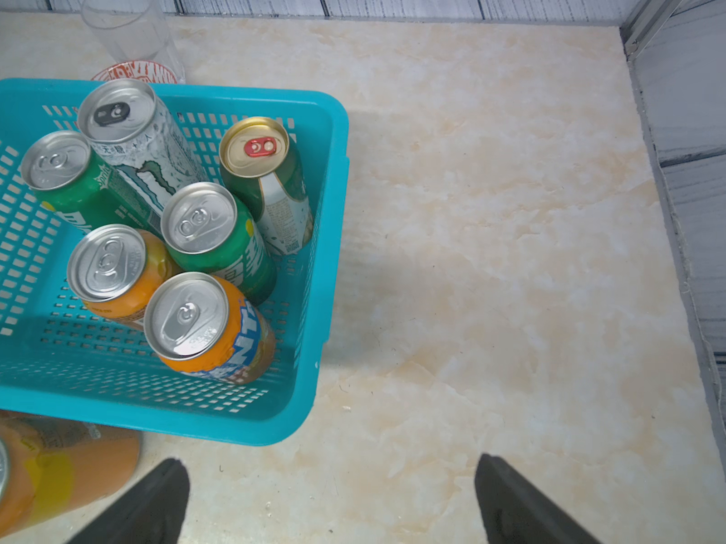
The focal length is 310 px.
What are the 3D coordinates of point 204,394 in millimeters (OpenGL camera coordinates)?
(-118, -85, -211)

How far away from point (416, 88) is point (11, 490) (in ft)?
1.632

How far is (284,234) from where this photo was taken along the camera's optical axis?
0.901ft

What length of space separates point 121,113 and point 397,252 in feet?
0.818

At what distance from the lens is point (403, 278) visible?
316 millimetres

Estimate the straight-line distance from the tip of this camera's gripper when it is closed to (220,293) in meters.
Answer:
0.132

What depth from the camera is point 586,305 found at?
0.314 m

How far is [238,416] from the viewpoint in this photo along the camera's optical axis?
17.4 centimetres

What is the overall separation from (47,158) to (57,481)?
8.53 inches

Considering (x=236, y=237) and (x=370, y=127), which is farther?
(x=370, y=127)

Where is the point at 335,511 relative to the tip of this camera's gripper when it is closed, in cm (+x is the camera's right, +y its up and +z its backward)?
(-1.5, -13.0, -15.1)

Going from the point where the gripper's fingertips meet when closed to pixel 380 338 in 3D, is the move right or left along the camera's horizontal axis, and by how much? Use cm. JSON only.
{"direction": "right", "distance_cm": 2.4}

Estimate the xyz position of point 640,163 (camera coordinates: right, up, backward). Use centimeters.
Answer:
(30.4, 11.0, -37.6)

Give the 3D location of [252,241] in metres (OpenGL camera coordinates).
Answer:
(-0.084, 0.021, -0.225)

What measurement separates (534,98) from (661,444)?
35.9 cm

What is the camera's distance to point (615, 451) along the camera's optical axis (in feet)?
0.888

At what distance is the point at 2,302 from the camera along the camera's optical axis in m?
0.257

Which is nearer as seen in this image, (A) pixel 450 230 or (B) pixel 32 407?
(B) pixel 32 407

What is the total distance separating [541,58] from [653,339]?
0.338 meters

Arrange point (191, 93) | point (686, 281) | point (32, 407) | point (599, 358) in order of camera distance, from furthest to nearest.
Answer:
point (686, 281)
point (599, 358)
point (191, 93)
point (32, 407)

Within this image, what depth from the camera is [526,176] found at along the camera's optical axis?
36.4cm

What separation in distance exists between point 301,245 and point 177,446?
0.674 feet

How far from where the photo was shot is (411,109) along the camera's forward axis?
394 mm

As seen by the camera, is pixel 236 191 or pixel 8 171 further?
pixel 8 171

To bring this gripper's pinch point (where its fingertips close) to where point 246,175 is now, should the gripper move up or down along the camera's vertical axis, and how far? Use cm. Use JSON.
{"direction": "up", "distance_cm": 12.0}

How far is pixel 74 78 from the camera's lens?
0.410 meters

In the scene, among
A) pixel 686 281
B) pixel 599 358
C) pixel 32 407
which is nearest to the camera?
pixel 32 407
